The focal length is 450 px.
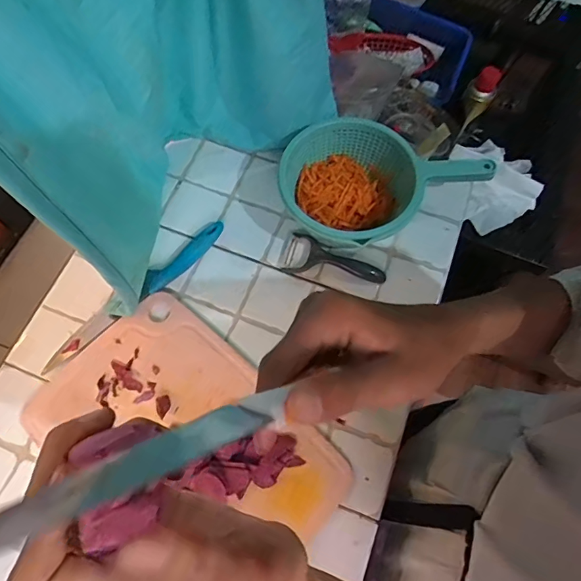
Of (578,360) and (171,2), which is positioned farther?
(171,2)

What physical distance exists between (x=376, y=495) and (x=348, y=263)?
29.5 centimetres

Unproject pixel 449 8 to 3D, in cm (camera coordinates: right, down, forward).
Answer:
(44.3, -78.5, 125.2)

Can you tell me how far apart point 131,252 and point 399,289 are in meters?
0.361

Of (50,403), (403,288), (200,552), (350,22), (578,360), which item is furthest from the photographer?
(350,22)

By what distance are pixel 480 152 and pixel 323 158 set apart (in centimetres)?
46.7

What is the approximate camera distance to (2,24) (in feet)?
0.837

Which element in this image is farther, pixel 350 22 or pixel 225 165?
pixel 350 22

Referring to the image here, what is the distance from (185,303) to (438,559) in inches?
16.53

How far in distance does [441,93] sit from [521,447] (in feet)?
2.542

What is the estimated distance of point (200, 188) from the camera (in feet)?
2.230

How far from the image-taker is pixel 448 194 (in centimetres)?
66.6

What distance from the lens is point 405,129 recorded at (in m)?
0.849

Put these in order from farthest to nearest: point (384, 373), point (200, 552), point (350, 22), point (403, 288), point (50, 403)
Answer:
1. point (350, 22)
2. point (403, 288)
3. point (50, 403)
4. point (384, 373)
5. point (200, 552)

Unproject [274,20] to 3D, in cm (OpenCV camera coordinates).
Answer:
(-1.7, -28.9, 48.3)

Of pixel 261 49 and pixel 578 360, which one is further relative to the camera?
pixel 261 49

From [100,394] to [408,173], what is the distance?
0.502m

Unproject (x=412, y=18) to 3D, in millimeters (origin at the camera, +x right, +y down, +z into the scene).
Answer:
(280, -624, 1033)

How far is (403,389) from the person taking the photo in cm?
22.1

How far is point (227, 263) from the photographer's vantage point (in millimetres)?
632

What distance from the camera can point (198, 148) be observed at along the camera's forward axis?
0.710 metres

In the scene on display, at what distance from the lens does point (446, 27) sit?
0.996m

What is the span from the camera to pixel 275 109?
2.027 feet
